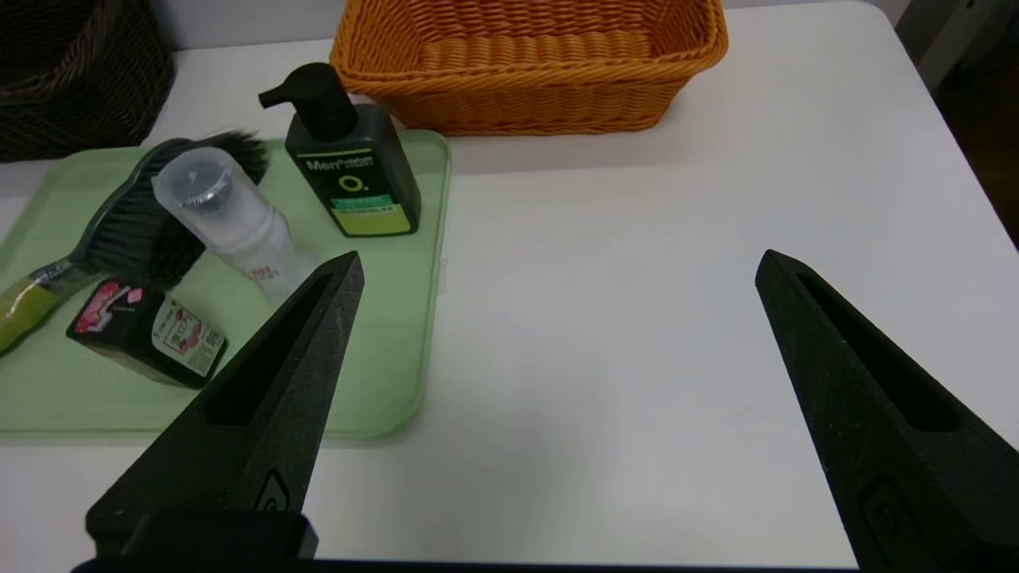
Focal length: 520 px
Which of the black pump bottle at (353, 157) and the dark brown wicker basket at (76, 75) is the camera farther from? dark brown wicker basket
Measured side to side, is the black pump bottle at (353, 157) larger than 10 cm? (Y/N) N
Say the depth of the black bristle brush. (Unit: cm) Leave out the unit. 38.3
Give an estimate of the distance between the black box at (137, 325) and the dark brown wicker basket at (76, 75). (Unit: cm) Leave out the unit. 26.0
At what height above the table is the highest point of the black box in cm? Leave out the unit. 8.2
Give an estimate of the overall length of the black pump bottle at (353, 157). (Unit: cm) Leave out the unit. 13.6
